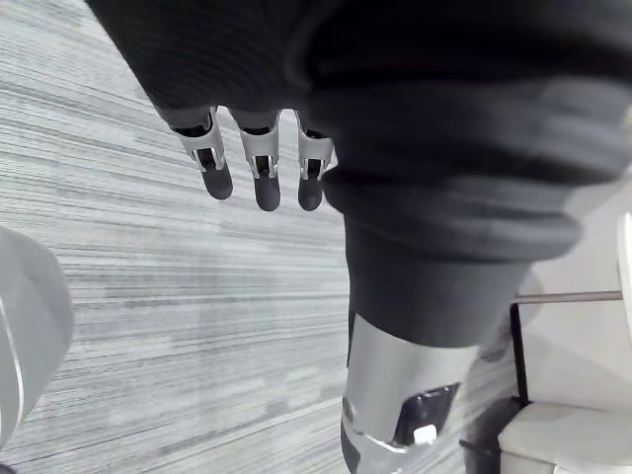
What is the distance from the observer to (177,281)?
23.02 inches

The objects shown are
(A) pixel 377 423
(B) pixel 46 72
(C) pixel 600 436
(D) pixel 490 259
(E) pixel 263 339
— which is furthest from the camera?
(C) pixel 600 436

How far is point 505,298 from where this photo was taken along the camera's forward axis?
0.203 feet

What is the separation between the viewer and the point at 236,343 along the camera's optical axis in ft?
2.145

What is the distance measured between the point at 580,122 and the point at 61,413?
25.99 inches

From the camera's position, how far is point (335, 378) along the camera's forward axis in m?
0.836

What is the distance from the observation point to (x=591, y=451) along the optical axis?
0.947m

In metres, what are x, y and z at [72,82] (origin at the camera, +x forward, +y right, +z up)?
(0.501, -0.426, 0.278)

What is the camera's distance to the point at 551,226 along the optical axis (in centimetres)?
5.2

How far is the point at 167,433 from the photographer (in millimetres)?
546

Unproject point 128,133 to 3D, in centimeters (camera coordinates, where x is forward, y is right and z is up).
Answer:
(55.1, -36.0, 20.7)

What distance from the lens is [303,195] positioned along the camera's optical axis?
6.61 inches

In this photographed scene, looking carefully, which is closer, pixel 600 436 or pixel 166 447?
pixel 166 447

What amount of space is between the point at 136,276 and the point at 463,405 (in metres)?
1.395

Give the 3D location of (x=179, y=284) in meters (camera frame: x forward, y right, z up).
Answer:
(0.587, -0.285, -0.077)

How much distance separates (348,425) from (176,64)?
107 mm

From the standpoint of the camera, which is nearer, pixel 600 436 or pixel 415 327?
pixel 415 327

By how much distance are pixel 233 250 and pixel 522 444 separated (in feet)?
4.023

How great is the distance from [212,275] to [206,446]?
0.340 meters

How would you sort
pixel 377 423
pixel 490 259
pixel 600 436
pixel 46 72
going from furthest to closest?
pixel 600 436 > pixel 46 72 > pixel 377 423 > pixel 490 259

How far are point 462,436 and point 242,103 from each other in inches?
63.37

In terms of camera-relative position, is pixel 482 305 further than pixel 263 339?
No

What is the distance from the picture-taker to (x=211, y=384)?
2.001 ft
